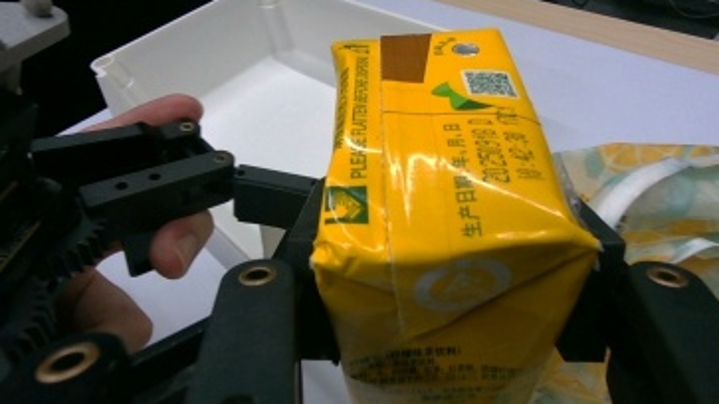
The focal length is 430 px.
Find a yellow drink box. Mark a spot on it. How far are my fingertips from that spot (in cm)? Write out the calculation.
Where the fingertips would meet: pixel (433, 201), depth ≈ 11.2 cm
Yellow drink box: pixel (456, 250), depth ≈ 6.5 cm
Forward = object depth - fingertip depth = 6.5 - 11.2 = -4.7 cm
Right of the fingertips ≈ 0.0 cm
Down from the fingertips ≈ 0.5 cm
Distance = √(forward² + right² + down²) = √((-4.7)² + 0.0² + 0.5²) = 4.7 cm
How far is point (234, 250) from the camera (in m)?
0.30
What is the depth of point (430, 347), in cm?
7.8
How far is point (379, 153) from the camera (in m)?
0.08
